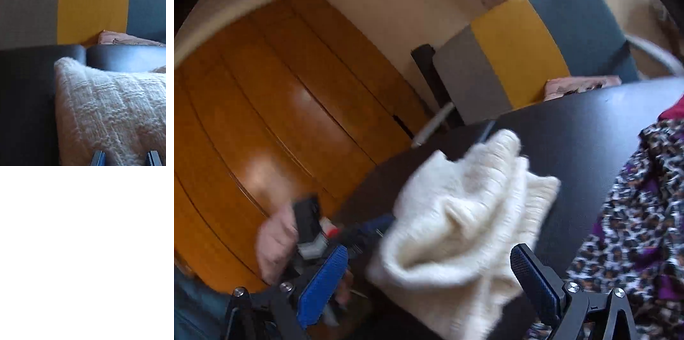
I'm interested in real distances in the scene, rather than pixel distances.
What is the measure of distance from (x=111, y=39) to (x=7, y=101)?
0.738 meters

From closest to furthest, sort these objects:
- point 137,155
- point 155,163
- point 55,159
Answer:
point 155,163, point 137,155, point 55,159

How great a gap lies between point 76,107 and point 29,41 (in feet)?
3.269

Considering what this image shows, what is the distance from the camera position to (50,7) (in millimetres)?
985

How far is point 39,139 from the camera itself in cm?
24.1

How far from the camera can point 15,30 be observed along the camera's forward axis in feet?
3.410

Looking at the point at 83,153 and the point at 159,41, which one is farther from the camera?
the point at 159,41

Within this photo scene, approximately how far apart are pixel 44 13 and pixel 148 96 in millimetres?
985

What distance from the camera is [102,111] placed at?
0.145 meters

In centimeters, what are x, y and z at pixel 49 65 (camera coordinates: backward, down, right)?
(-42.8, -4.2, -8.0)

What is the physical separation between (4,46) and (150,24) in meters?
0.898

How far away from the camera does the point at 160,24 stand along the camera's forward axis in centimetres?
100.0

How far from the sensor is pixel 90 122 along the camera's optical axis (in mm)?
140

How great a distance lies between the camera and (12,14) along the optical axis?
3.303 feet

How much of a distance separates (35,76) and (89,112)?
266mm

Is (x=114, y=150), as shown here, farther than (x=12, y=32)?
No

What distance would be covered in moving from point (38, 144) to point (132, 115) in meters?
0.151

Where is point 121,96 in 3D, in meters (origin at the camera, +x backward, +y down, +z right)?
(-0.154, 0.011, 0.032)

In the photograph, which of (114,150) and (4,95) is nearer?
(114,150)

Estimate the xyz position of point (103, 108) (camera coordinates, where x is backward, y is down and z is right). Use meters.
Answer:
(-0.147, 0.021, 0.016)

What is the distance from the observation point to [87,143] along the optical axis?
0.422 ft

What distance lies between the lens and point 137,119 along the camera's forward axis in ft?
0.433

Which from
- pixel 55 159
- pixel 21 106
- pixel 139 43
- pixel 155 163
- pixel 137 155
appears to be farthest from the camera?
pixel 139 43
